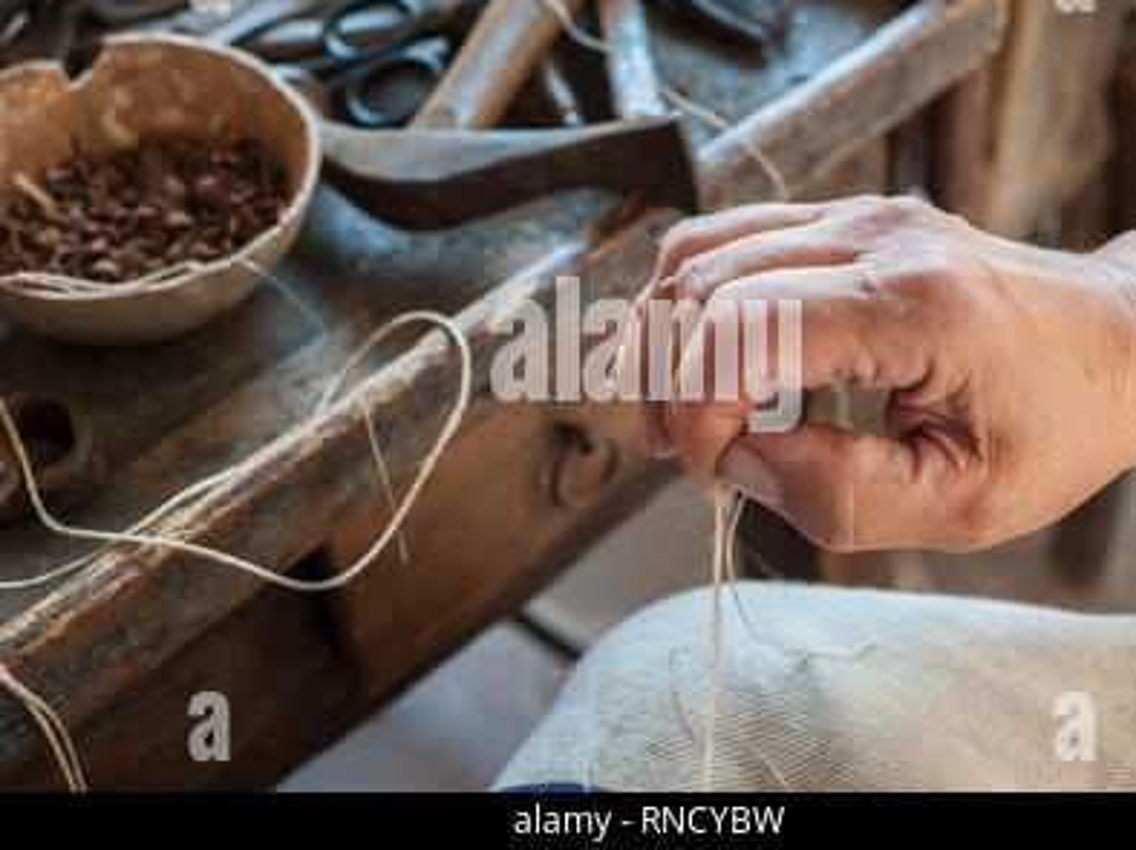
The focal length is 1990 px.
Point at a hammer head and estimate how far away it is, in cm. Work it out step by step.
Location: (506, 168)
Opposite edges: (327, 174), (693, 159)
Apparent size = sqrt((693 - 327)^2 + (174 - 159)^2) = 366 px
Actual size ≈ 15.5 cm
Depth = focal length * actual size / apparent size = 1990 * 15.5 / 366 = 84.3 cm
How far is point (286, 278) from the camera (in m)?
0.86
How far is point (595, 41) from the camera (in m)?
0.94
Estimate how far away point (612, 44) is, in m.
0.94
